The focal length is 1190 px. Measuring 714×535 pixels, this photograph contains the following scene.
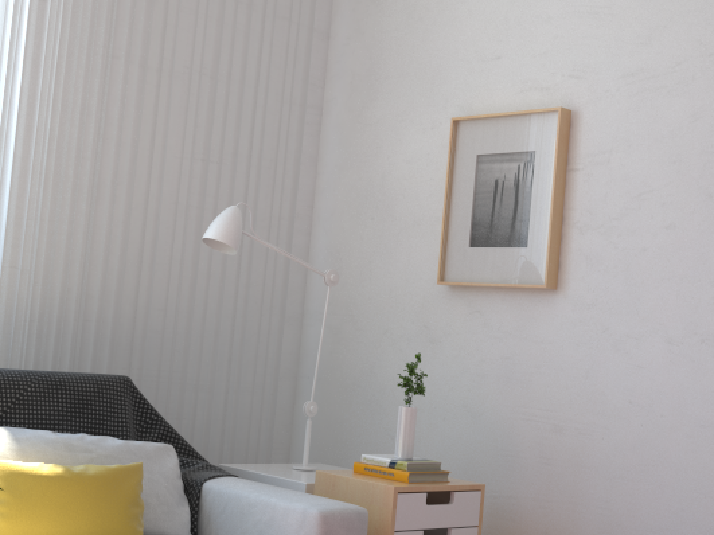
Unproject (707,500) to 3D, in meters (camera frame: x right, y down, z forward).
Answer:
(0.89, 0.59, 2.97)

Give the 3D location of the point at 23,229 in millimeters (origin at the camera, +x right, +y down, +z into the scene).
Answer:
(-935, -107, 3403)

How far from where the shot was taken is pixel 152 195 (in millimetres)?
3705

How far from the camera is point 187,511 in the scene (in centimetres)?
306

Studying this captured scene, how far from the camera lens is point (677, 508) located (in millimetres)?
3034

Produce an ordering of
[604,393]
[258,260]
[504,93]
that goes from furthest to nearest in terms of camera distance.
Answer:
[258,260]
[504,93]
[604,393]

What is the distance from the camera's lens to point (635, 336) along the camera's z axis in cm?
319

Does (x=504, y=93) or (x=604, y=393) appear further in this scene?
(x=504, y=93)

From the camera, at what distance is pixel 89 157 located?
355 cm

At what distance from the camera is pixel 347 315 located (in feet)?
13.3

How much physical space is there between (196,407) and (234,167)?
785 millimetres

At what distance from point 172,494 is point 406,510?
0.59 meters

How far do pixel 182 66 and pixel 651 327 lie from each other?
5.46 feet

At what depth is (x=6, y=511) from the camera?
267 centimetres

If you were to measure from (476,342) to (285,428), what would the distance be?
896 millimetres

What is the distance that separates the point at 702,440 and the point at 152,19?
206cm

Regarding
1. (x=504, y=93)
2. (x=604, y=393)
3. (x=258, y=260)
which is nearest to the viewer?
(x=604, y=393)

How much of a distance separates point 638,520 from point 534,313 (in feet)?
2.20

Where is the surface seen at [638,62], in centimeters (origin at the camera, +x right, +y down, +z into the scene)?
(78, -57, 328)

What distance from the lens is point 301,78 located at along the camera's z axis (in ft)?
13.4

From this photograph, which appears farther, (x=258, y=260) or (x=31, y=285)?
(x=258, y=260)

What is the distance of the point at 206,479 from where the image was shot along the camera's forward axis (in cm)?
314
